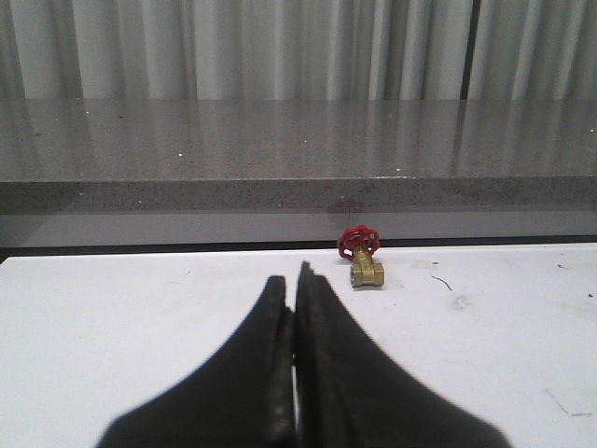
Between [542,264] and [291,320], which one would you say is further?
[542,264]

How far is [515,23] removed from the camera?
113.0 cm

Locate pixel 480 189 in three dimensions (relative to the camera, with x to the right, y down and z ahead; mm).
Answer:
(223, -16, 565)

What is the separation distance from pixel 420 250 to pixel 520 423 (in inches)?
10.65

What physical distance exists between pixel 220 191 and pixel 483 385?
1.126 ft

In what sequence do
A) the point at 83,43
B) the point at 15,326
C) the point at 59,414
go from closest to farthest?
the point at 59,414
the point at 15,326
the point at 83,43

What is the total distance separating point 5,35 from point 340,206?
962 mm

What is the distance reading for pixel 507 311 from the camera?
1.510 feet

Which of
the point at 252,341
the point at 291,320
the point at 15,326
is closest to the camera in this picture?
the point at 252,341

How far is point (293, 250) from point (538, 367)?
0.296 meters

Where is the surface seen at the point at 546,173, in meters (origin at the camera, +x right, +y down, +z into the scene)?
(0.308, -0.038, 0.575)

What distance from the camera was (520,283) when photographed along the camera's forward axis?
51.1 centimetres

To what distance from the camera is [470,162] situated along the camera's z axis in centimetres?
61.4

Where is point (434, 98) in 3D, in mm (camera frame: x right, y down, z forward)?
(347, -269, 1180)

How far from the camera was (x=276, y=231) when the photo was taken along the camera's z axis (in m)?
0.580

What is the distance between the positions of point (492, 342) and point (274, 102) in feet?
2.703

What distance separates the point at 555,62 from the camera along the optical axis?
1.174m

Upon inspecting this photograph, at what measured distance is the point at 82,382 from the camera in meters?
0.364

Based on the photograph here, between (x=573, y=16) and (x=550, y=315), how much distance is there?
973mm

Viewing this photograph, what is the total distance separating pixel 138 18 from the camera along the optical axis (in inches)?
41.97

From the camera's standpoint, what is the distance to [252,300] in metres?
0.476

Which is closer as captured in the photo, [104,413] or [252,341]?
[252,341]
